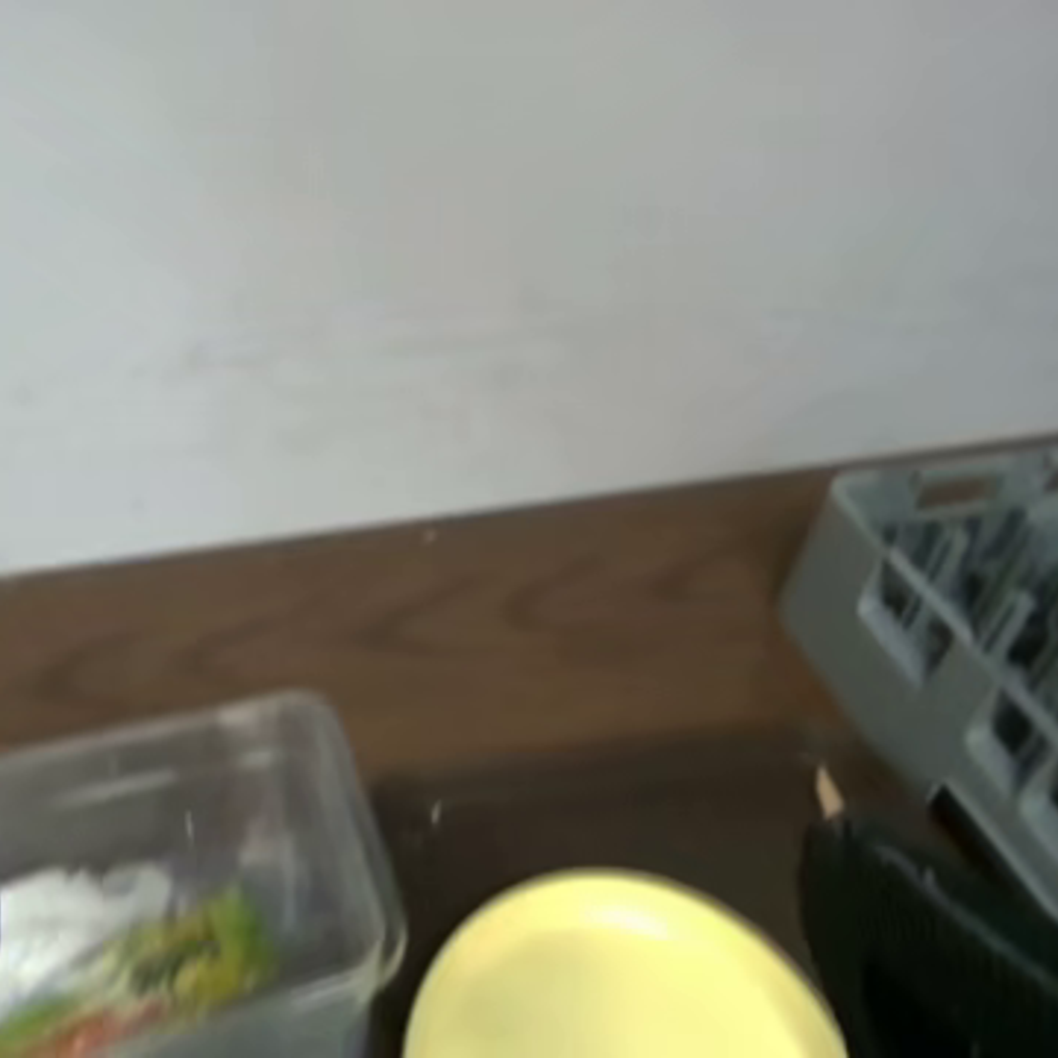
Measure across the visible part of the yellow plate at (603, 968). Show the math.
True size ≈ 15.8 cm
Opposite edges: (433, 963), (792, 963)
Size in pixels = 792 - 433 = 359 px
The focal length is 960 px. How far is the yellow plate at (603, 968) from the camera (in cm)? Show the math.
Distance = focal length × true size / size in pixels = 960 × 15.8 / 359 = 42.3 cm
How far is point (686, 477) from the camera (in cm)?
71.8
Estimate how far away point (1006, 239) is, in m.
0.652
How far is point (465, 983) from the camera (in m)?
0.420
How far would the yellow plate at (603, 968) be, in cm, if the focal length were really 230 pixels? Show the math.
Distance = focal length × true size / size in pixels = 230 × 15.8 / 359 = 10.1 cm
